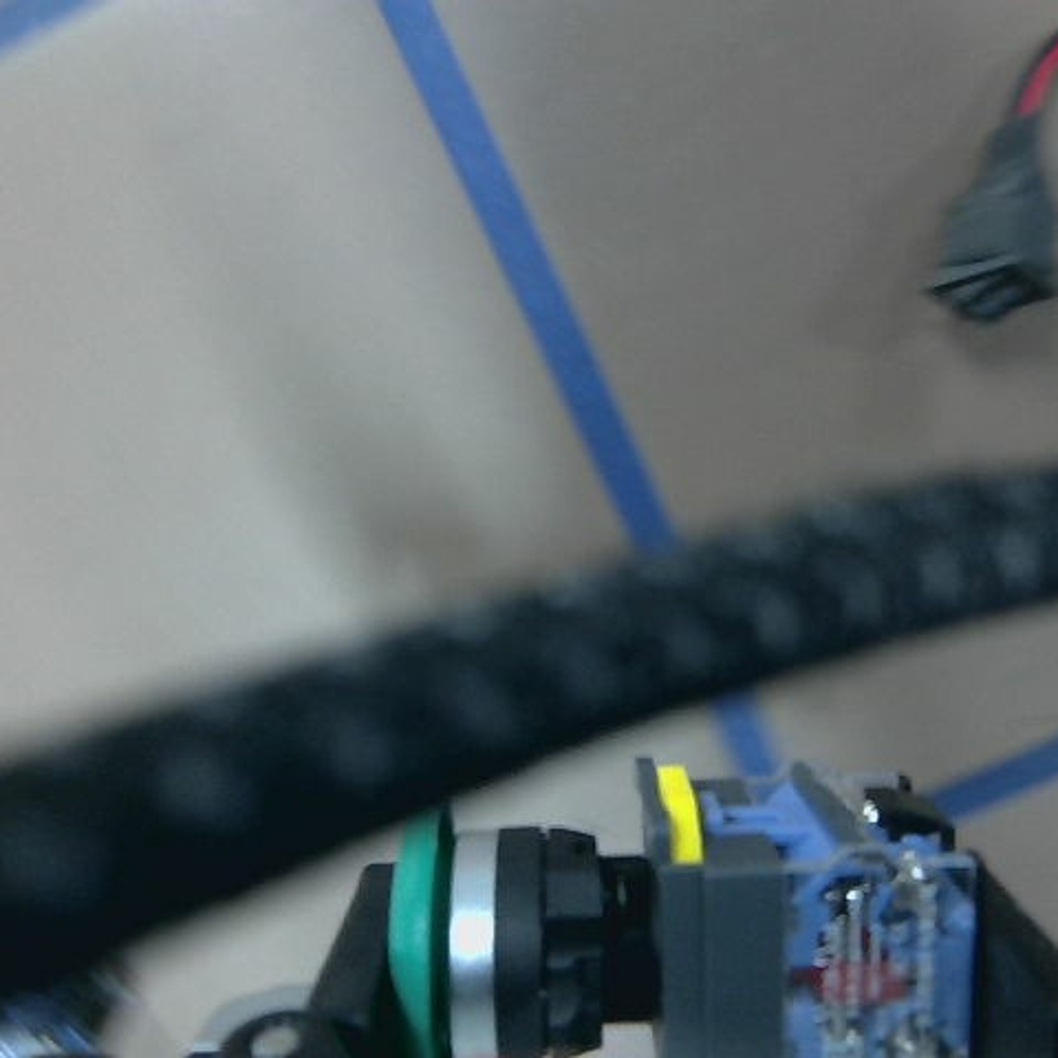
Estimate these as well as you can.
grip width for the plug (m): 0.020
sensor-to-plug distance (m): 0.195
